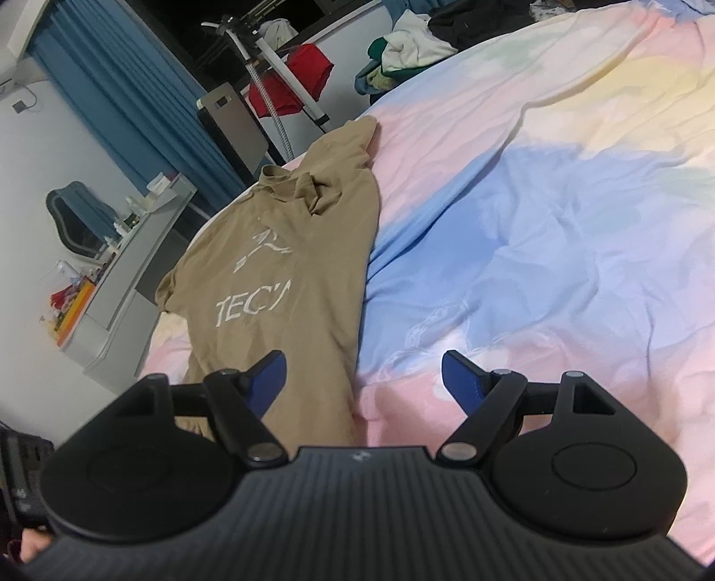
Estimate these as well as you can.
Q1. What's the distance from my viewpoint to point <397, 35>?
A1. 40.0 inches

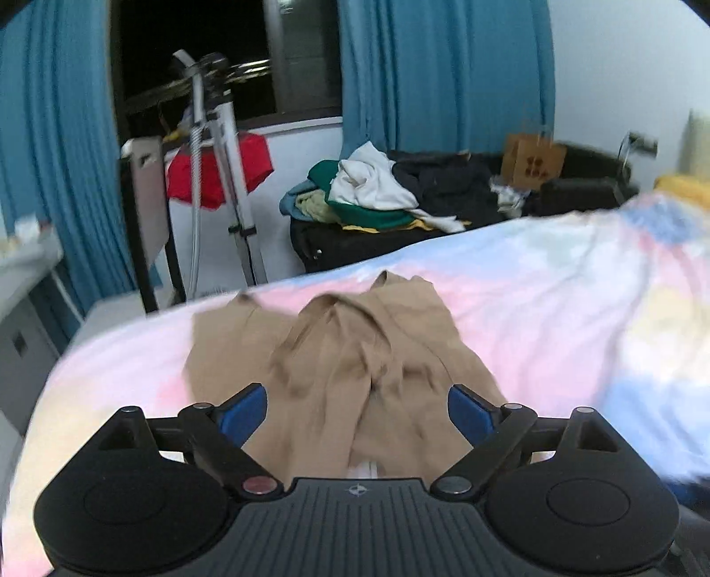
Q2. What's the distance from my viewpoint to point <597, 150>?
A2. 49.2 inches

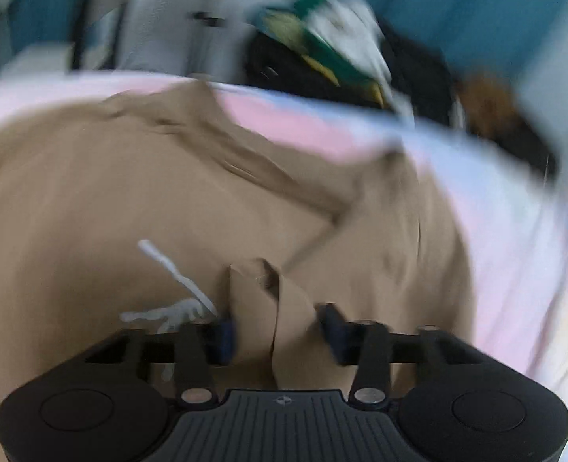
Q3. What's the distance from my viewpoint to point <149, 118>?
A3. 6.7 inches

